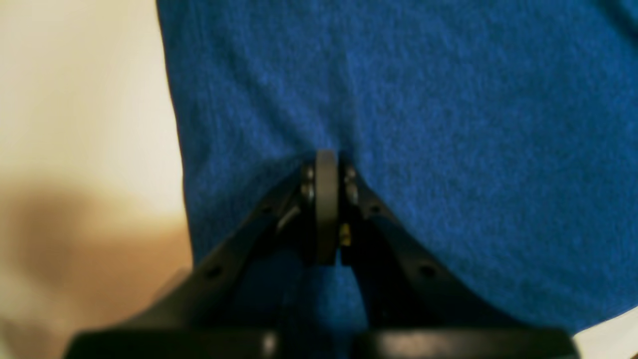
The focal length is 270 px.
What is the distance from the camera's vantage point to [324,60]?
0.407ft

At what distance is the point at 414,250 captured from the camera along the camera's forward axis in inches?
2.69

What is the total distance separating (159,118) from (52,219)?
63 millimetres

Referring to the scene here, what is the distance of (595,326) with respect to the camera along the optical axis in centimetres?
12.9

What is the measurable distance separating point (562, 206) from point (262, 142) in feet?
0.47

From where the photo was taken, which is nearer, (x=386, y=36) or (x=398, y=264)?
(x=398, y=264)

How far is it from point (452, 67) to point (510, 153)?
0.162ft

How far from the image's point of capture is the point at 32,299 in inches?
4.43

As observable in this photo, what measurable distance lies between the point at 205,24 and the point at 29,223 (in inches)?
4.53

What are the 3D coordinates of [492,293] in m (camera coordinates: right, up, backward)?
(0.080, -0.053, -0.127)

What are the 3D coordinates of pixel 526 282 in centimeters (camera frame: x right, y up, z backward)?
(9.6, -4.8, -12.7)

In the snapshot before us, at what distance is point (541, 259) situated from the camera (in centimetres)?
12.7

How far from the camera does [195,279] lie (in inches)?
2.35

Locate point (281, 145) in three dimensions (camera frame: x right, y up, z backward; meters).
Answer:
(-0.019, 0.016, -0.122)

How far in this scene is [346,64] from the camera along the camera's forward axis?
0.12 metres

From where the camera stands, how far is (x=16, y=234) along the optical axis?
0.11 meters

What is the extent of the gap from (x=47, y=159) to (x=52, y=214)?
24mm

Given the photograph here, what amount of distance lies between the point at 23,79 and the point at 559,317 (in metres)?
0.27

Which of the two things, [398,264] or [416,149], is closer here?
[398,264]

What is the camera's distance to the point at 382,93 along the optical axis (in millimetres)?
125
